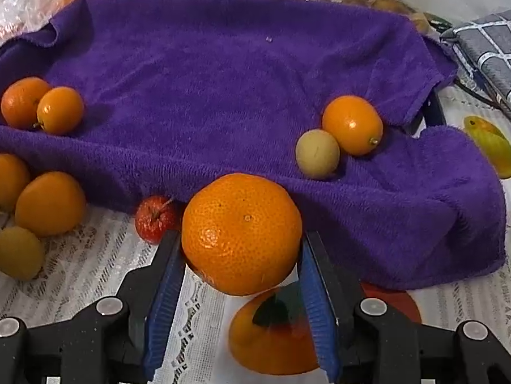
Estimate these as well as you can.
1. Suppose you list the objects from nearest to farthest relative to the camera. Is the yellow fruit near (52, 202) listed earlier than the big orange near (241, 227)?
no
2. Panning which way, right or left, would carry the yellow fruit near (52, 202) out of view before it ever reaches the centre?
right
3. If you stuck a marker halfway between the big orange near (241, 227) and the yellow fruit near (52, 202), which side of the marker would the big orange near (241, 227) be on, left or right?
right
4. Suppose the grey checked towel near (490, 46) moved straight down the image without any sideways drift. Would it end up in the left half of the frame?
no
